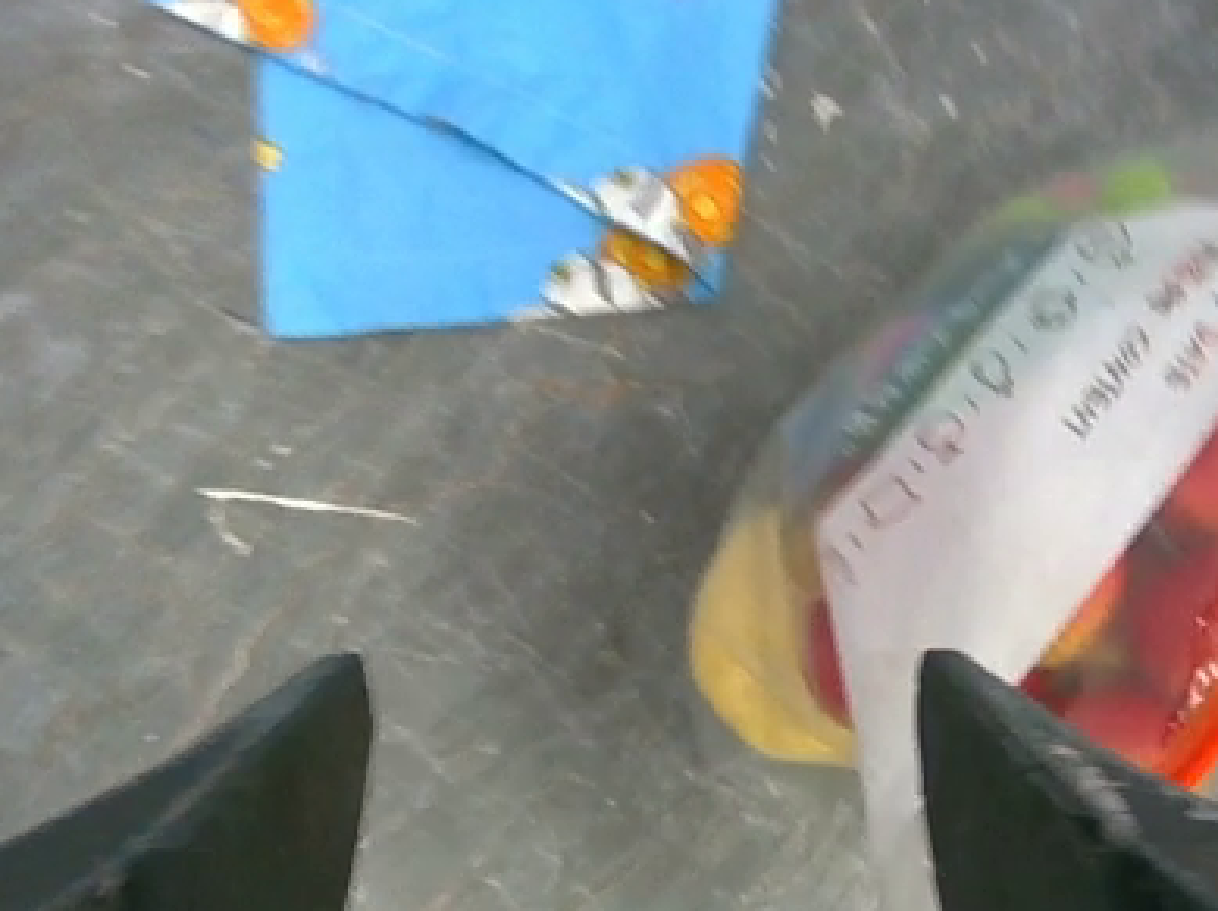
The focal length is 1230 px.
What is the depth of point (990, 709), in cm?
12.2
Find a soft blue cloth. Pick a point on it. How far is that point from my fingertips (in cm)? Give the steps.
Where the fingertips would meet: pixel (638, 679), depth ≈ 14.9 cm
Soft blue cloth: pixel (524, 70), depth ≈ 43.1 cm
Ahead = object depth - fingertip depth = 43.1 - 14.9 = 28.2 cm
Right of the fingertips ≈ -4.5 cm
Down from the fingertips ≈ -17.8 cm
Distance = sqrt(ahead^2 + right^2 + down^2) = sqrt(28.2^2 + (-4.5)^2 + (-17.8)^2) = 33.7 cm
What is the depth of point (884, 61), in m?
0.45
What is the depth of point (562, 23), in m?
0.43
